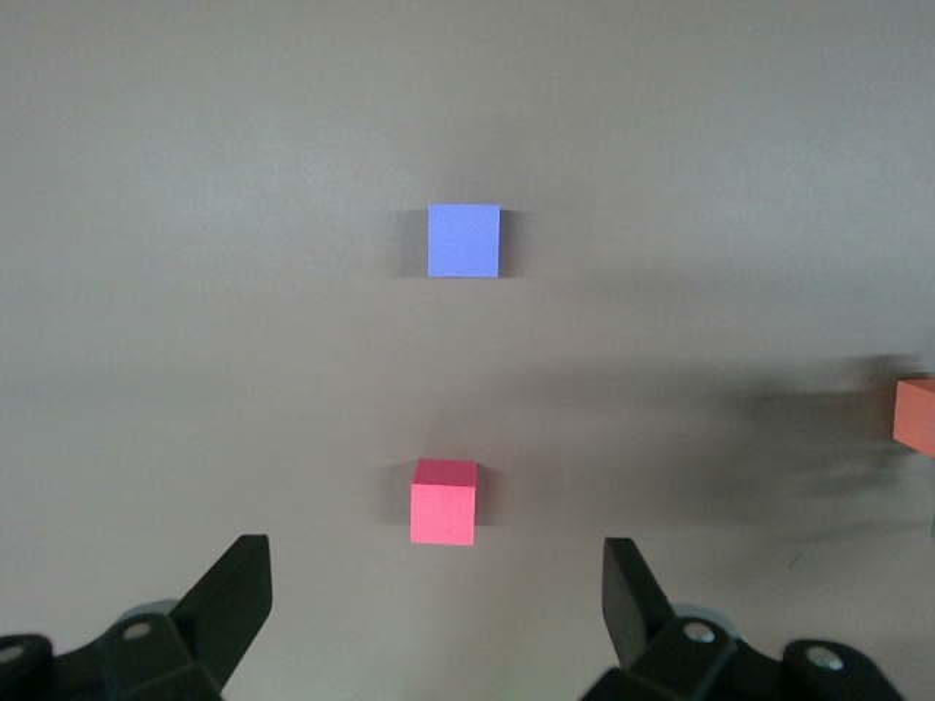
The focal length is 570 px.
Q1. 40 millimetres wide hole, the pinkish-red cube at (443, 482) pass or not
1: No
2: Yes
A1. 1

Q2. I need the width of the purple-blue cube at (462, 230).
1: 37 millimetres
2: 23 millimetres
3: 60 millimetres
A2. 3

